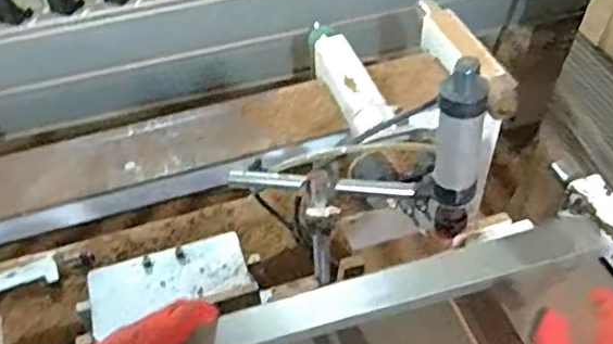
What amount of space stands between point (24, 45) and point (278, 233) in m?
0.70

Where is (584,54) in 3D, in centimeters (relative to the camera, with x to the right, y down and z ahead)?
(58.8, -24.8, 135.6)

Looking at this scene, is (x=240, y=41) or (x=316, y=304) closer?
(x=316, y=304)

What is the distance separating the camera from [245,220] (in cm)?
120.0

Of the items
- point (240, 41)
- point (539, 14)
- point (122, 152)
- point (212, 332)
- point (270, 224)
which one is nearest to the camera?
point (212, 332)

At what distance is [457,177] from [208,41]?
95.2 centimetres

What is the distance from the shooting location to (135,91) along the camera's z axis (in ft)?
5.07

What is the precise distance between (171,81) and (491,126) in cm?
80.0

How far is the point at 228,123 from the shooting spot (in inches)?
41.77

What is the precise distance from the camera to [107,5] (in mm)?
1343

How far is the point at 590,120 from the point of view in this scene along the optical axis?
1.37 metres

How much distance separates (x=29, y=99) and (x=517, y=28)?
53.51 inches

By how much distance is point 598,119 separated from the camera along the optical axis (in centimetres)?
134.8

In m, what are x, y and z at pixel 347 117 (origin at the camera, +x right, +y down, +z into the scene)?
(0.065, -0.087, 1.013)

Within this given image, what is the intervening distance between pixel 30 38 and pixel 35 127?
250 mm

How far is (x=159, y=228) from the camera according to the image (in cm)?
120.7

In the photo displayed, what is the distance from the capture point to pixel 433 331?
2.455ft

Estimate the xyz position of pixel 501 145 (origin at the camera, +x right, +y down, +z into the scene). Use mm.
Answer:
(648, -86, 2103)

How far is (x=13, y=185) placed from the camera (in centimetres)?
97.6

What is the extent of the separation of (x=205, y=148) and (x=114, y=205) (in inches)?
6.95

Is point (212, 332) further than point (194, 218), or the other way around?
point (194, 218)

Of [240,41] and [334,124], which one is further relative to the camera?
[240,41]

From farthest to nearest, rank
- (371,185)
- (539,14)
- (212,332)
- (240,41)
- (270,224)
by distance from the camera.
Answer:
1. (539,14)
2. (240,41)
3. (270,224)
4. (371,185)
5. (212,332)
